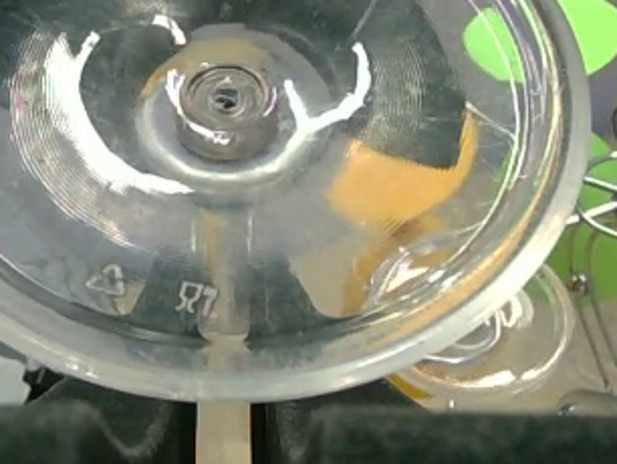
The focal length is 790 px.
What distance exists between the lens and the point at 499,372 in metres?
0.26

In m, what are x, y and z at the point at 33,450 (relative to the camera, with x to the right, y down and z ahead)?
(-0.012, 0.009, 0.033)

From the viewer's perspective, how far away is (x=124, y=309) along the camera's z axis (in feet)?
0.26

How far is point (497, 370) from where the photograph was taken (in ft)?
0.87

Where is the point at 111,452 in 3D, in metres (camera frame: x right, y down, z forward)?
(-0.011, 0.012, 0.043)

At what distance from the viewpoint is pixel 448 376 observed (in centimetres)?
26.4

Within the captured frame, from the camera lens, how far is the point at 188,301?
80mm

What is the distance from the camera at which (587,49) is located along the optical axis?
1.225ft

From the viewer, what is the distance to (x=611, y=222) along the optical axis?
0.34 m

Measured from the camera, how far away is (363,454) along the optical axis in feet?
0.11

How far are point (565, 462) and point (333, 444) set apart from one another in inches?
0.39

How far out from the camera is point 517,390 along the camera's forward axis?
262 millimetres

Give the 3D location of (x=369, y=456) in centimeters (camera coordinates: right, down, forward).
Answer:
(0.3, 0.9, 3.5)
